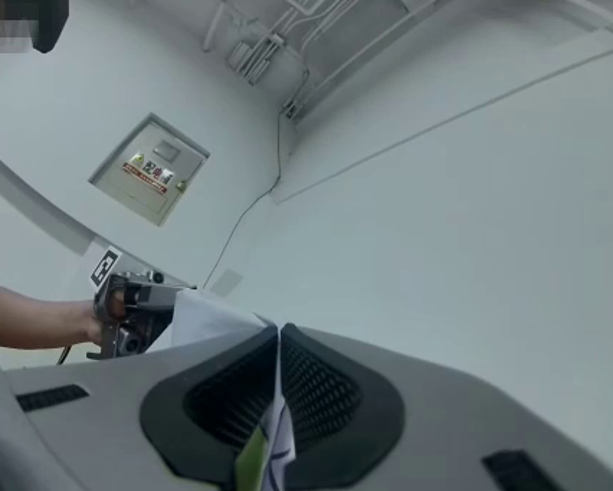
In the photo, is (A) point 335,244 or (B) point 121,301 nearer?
(B) point 121,301

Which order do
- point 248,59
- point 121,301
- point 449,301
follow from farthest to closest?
point 248,59 > point 449,301 > point 121,301

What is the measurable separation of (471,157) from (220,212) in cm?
124.9

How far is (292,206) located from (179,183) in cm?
72.3

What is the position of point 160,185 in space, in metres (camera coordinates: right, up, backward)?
(-0.860, 0.346, -1.085)

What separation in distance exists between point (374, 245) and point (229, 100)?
157.1 centimetres

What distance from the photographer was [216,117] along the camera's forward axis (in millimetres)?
1316

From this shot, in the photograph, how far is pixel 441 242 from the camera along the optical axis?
45.9 cm

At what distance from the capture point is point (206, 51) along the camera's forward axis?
128.2 cm

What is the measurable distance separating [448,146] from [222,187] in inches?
48.04

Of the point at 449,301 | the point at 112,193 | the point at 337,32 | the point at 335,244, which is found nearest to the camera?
the point at 449,301

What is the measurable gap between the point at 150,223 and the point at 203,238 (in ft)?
1.026

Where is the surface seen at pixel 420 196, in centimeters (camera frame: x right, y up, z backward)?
(31.7, 12.9, -56.0)

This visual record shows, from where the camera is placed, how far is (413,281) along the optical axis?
1.535ft

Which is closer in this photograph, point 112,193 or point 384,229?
point 384,229

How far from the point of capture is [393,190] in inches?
25.65

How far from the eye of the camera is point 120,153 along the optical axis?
0.939 m

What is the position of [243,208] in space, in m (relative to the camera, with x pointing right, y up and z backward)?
(-0.408, 0.242, -1.366)

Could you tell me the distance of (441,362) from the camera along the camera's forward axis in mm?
343

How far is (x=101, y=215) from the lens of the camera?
2.776ft

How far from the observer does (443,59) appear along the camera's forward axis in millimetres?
717

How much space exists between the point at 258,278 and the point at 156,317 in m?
0.794
